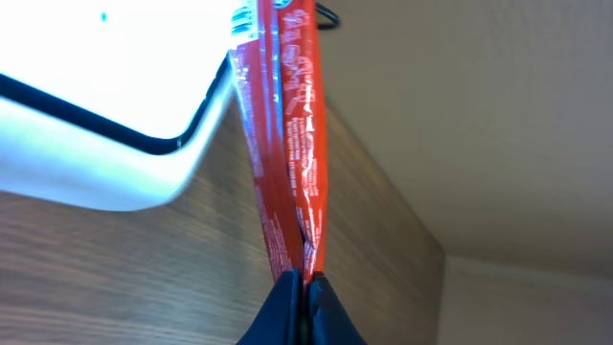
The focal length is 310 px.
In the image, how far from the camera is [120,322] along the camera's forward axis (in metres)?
0.169

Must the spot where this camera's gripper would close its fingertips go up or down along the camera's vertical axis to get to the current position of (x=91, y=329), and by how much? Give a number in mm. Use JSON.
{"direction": "down", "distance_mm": 46}

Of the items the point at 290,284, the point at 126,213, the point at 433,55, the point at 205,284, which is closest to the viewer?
the point at 290,284

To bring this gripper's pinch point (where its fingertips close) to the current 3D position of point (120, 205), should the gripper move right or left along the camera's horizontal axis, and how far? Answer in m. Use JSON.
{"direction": "left", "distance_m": 0.075}

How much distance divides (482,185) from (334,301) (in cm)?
39.8

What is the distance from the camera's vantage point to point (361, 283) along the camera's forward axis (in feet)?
1.323

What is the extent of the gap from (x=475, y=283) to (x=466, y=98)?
1.913 feet

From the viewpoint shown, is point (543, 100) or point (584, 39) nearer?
point (584, 39)

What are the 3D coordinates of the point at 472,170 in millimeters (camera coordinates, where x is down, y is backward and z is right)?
(-2, -371, 203)

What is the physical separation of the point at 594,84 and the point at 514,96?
0.047 metres

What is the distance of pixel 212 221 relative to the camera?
8.61 inches

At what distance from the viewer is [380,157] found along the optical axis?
41.0 centimetres

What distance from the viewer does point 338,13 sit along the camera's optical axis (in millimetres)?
230

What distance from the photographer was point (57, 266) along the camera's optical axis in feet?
0.483

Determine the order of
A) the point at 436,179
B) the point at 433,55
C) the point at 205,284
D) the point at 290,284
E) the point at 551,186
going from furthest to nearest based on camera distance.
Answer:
the point at 436,179
the point at 551,186
the point at 433,55
the point at 205,284
the point at 290,284

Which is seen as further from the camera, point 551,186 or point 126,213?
point 551,186

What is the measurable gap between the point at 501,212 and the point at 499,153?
174 millimetres

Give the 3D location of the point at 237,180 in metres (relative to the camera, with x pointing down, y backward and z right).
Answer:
(0.007, -0.238, -0.051)

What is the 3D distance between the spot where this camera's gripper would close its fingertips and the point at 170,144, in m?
0.076

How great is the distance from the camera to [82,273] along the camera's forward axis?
0.155 metres

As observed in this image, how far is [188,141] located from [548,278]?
2.552ft

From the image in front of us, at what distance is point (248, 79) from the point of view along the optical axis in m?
0.091

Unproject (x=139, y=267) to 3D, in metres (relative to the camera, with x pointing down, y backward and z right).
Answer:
(0.055, -0.178, -0.095)

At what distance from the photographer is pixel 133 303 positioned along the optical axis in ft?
0.574

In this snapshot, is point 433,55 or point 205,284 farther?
point 433,55

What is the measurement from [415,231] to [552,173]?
0.276 metres

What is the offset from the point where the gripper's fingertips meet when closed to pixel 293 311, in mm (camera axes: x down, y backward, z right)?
(-4, 26, -2)
